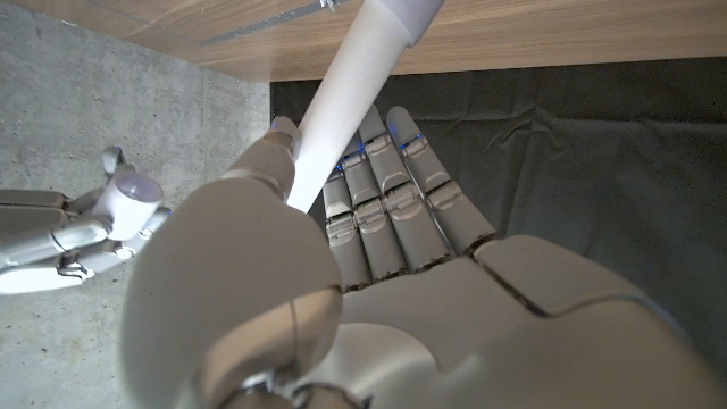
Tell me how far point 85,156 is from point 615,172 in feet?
3.443

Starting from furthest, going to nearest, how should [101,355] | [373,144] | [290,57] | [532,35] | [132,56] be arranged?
[101,355], [132,56], [290,57], [532,35], [373,144]

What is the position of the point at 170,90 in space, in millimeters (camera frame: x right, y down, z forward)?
(-526, -313, 710)

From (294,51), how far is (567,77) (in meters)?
0.467

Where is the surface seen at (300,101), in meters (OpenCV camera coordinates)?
(-0.178, -0.312, 0.781)

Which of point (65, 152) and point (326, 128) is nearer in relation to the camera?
point (326, 128)

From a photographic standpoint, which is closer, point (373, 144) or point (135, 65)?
point (373, 144)

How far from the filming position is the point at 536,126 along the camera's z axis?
40.1 cm

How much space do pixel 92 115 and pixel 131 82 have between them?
11.5 cm

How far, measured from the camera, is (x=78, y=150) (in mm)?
602

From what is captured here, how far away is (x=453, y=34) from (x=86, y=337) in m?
1.073

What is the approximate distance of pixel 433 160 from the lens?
12.0cm

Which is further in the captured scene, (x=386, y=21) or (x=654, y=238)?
(x=654, y=238)

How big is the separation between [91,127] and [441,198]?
0.862 m

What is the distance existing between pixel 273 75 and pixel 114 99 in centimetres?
38.9

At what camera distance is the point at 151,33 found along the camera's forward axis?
0.534 metres

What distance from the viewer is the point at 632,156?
13.31 inches

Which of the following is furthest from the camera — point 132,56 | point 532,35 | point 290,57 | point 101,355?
point 101,355

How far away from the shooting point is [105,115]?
622 millimetres

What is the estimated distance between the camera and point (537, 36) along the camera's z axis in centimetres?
31.5

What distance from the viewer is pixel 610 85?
0.347 m

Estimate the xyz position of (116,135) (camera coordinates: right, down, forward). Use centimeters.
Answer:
(-61.7, -17.7, 64.6)

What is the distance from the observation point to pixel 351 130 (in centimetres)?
11.9
